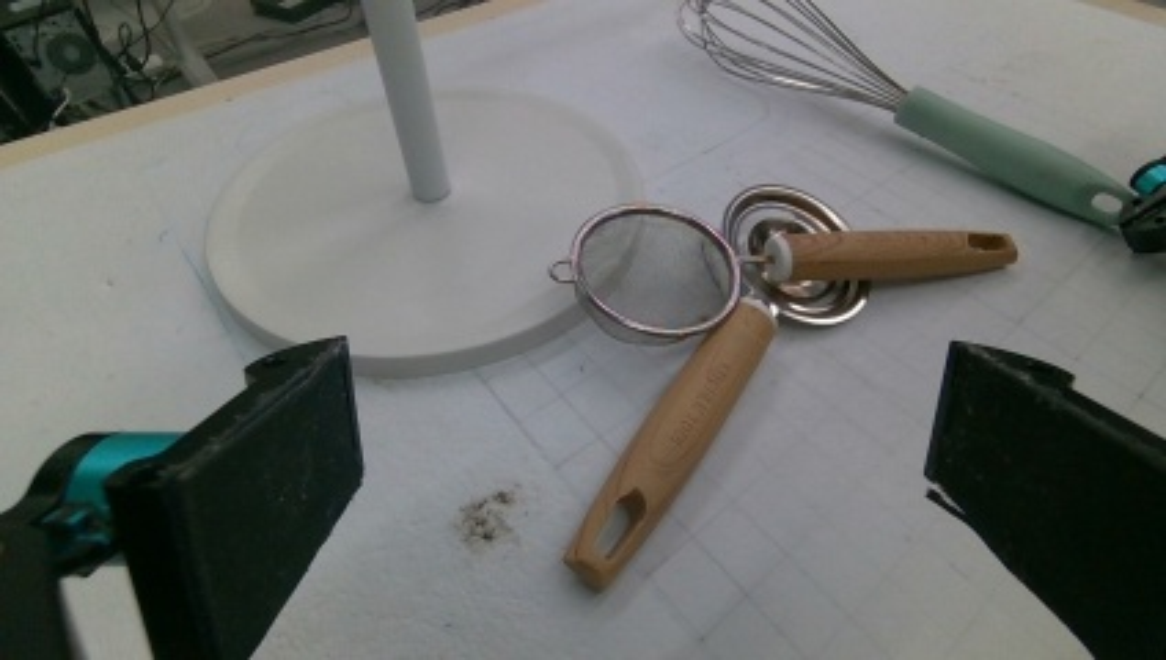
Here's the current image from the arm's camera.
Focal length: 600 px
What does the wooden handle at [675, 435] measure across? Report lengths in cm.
2.1 cm.
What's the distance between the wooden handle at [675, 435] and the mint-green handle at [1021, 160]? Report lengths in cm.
25.0 cm.
